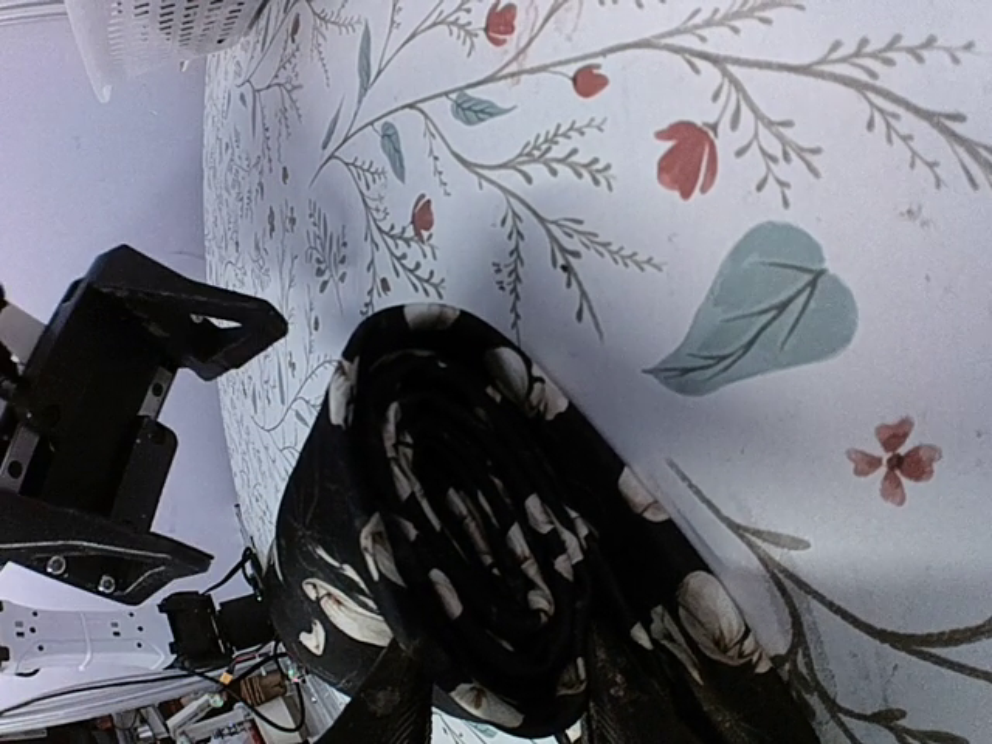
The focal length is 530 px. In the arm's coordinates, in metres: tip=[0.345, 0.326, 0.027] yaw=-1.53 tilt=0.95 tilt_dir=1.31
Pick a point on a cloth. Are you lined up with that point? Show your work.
Cloth: pixel (467, 527)
Where the gripper would land if it went straight down: (575, 603)
Error right in the image: about -0.004 m
Error up in the image: about 0.025 m
Image right, in the arm's axes = (cos(yaw), sin(yaw)) = (cos(-1.53), sin(-1.53)) = (0.041, -0.999)
Image up, in the arm's axes = (-sin(yaw), cos(yaw)) = (0.999, 0.041)
Move = error right * image right + error up * image up = -0.004 * (0.041, -0.999) + 0.025 * (0.999, 0.041) = (0.025, 0.005) m
New position = tip + move = (0.345, 0.326) + (0.025, 0.005) = (0.370, 0.331) m
Length of the move = sqrt(0.025^2 + 0.005^2) = 0.025 m
Lined up (within 0.02 m)? 0.025 >= 0.02, so no
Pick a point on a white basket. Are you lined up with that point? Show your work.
White basket: pixel (126, 37)
Where the gripper would land if it went straight down: (575, 603)
Error right in the image: about -0.234 m
Error up in the image: about 0.210 m
Image right, in the arm's axes = (cos(yaw), sin(yaw)) = (cos(-1.53), sin(-1.53)) = (0.041, -0.999)
Image up, in the arm's axes = (-sin(yaw), cos(yaw)) = (0.999, 0.041)
Move = error right * image right + error up * image up = -0.234 * (0.041, -0.999) + 0.210 * (0.999, 0.041) = (0.200, 0.242) m
New position = tip + move = (0.345, 0.326) + (0.200, 0.242) = (0.545, 0.568) m
Length of the move = sqrt(0.200^2 + 0.242^2) = 0.314 m
Lined up (within 0.02 m)? 0.314 >= 0.02, so no
